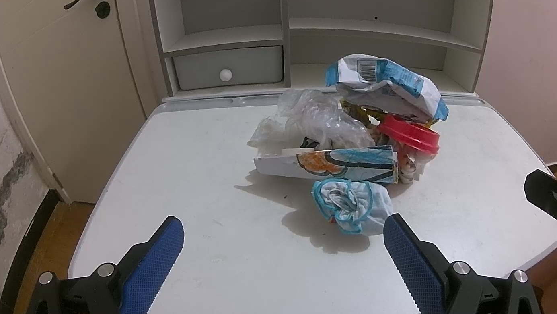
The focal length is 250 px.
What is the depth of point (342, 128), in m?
0.26
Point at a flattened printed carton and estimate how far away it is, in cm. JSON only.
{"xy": [332, 165], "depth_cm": 24.4}
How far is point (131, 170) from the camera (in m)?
0.32
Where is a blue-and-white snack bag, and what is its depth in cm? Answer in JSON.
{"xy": [389, 84], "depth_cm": 25.2}
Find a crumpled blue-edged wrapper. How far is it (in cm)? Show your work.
Location: (350, 205)
Edge pixels: (349, 234), (354, 181)
Apparent size = √((354 - 349)² + (234 - 181)²) = 53 px
Real size ≈ 5.0 cm
Distance from the camera = focal length · real size / apparent size = 250 · 5.0 / 53 = 23.6 cm
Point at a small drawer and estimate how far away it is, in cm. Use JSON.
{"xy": [228, 70], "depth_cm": 48.3}
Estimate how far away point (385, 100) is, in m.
0.27
